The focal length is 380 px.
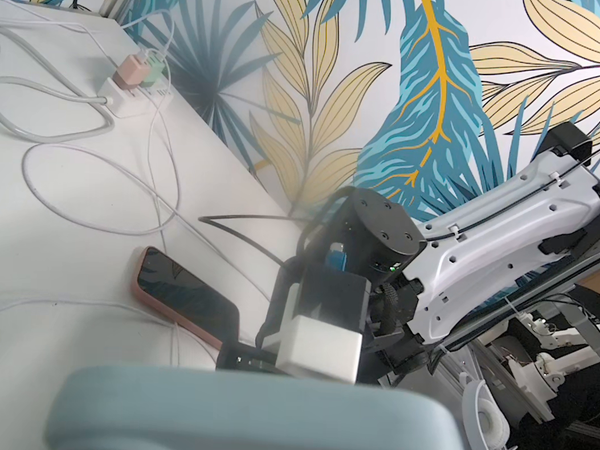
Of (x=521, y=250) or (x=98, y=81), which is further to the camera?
(x=98, y=81)

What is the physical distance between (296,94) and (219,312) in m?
0.51

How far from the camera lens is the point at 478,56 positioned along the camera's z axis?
75.1 centimetres

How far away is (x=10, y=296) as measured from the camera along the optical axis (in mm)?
291

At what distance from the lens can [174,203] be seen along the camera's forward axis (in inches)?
21.70

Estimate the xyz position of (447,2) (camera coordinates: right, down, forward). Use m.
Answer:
(0.252, -0.368, 0.727)

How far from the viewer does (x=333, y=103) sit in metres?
0.81

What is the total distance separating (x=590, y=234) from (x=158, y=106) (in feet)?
2.02

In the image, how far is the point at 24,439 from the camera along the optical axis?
24.4cm

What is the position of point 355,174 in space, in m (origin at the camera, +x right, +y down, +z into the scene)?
(0.112, -0.102, 0.857)

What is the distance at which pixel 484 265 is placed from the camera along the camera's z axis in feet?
1.35

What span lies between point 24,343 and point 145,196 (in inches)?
10.28

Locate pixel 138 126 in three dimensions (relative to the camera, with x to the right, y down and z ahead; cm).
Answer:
(-26.5, -15.1, 59.7)

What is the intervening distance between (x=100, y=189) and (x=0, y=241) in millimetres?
147

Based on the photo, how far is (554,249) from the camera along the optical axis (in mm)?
440

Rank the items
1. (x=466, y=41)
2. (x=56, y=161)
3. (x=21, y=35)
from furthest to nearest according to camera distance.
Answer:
(x=466, y=41), (x=21, y=35), (x=56, y=161)

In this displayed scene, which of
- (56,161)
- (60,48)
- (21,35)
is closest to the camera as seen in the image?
(56,161)

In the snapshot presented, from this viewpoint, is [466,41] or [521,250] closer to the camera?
[521,250]

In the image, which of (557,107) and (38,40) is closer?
(38,40)

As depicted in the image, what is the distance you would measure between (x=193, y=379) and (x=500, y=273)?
45.4cm

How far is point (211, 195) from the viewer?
2.125ft

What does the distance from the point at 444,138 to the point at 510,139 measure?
115 mm

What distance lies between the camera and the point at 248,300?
55.0 centimetres
